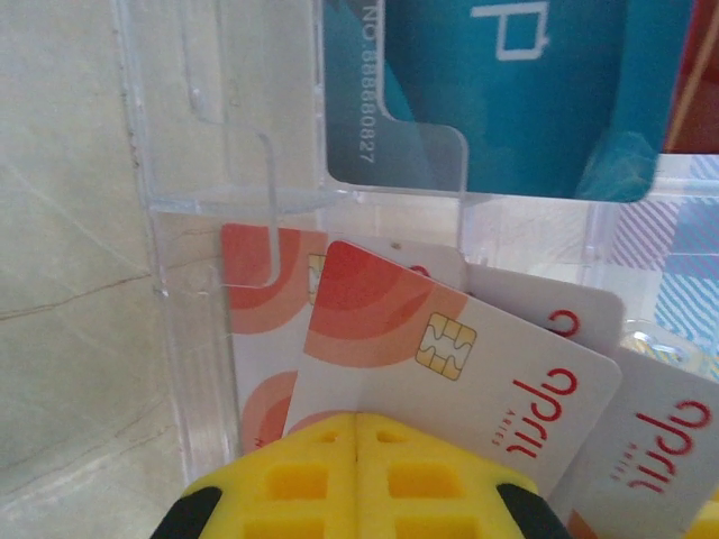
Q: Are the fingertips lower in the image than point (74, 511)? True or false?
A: False.
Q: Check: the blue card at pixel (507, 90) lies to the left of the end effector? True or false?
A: false
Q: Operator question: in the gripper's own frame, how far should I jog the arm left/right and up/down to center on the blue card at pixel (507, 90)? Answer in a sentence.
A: To line the gripper up with the blue card at pixel (507, 90) in its own frame, it should move 2.6 cm right and 6.7 cm up.
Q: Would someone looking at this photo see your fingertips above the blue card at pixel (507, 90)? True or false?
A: False.
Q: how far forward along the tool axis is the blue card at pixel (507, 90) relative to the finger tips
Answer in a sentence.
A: The fingertips would come level with the blue card at pixel (507, 90) after a forward move of 1.4 cm.
